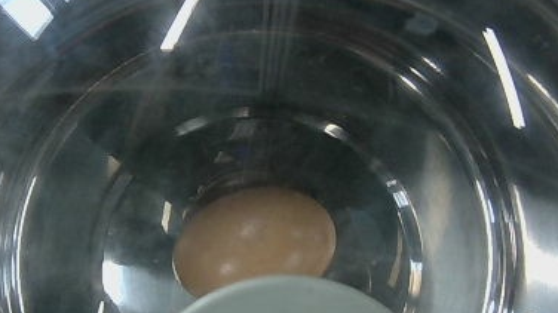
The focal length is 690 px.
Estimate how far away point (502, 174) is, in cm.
24.3
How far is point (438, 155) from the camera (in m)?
0.25
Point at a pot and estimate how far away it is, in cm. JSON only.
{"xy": [348, 61], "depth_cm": 23.5}
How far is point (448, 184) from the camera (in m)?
0.26
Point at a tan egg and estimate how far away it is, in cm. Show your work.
Location: (255, 232)
Opposite edges: (174, 250), (333, 223)
Span in the image = sqrt((333 - 174)**2 + (250 - 223)**2) = 161 px
True span ~ 6.0 cm
Distance from the camera = focal length * true span / span in the image = 690 * 6.0 / 161 = 25.7 cm
